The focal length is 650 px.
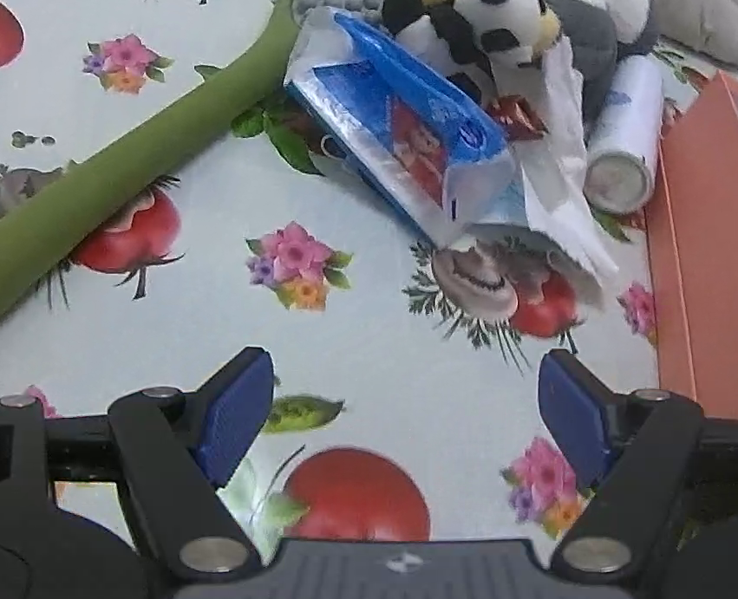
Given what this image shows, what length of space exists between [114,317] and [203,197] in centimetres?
9.3

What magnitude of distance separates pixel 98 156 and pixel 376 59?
6.64 inches

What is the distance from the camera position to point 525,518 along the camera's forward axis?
12.13 inches

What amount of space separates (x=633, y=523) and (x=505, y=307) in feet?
1.064

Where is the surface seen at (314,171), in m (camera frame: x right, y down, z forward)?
(-0.034, -0.078, 0.393)

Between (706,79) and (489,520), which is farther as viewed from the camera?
(706,79)

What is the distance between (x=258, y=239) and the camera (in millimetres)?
349

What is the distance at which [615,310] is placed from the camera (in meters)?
0.421

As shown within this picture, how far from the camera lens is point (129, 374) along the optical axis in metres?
0.278

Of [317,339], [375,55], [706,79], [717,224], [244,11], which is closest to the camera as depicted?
[317,339]

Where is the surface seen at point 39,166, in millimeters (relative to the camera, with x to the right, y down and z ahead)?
(-181, -67, 317)

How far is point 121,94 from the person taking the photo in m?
0.367

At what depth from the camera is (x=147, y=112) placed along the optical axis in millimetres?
369

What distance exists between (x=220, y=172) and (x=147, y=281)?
8.9cm

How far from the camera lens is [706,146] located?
1.448 ft

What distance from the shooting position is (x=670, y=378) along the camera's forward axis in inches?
15.17

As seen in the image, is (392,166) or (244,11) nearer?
(392,166)

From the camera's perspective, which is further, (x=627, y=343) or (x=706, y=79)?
(x=706, y=79)

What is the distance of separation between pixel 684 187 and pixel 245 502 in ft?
1.282

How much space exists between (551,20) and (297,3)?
179 mm

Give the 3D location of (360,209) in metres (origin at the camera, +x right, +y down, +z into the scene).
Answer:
(-0.005, -0.054, 0.389)

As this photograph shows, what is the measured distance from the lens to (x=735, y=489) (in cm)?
8.9

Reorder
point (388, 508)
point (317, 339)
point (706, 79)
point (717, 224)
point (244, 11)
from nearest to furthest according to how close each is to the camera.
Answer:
point (388, 508) → point (317, 339) → point (717, 224) → point (244, 11) → point (706, 79)
